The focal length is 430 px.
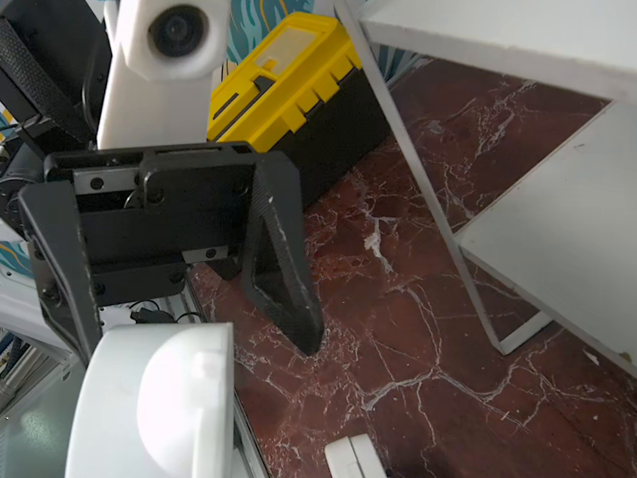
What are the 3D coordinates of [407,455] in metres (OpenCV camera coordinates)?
(0.078, 0.189, 0.430)

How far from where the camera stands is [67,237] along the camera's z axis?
141mm

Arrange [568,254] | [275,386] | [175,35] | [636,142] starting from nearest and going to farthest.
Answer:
1. [175,35]
2. [568,254]
3. [636,142]
4. [275,386]

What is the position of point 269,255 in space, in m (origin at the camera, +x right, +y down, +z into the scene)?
(-0.024, 0.007, 0.205)

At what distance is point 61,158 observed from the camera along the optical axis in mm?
168

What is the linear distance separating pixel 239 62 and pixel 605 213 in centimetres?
55.4

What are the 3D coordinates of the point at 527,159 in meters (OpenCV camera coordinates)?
(0.219, -0.079, 0.574)

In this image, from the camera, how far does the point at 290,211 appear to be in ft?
0.619

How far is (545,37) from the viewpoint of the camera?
15.9 cm

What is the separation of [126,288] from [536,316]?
1.281ft

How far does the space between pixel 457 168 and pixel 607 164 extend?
0.285 m

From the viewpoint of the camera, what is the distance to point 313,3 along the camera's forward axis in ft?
2.408

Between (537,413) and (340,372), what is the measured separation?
0.180 metres

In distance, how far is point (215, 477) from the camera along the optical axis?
0.264 feet

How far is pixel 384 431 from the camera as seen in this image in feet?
1.480

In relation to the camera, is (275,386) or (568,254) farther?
(275,386)

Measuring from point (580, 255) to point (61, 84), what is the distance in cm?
30.5

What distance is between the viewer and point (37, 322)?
41.5cm

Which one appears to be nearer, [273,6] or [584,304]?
[584,304]

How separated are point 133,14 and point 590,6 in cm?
13.8

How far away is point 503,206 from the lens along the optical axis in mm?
344

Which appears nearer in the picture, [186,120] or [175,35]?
[175,35]

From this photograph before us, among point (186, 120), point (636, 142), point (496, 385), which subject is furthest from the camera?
point (496, 385)
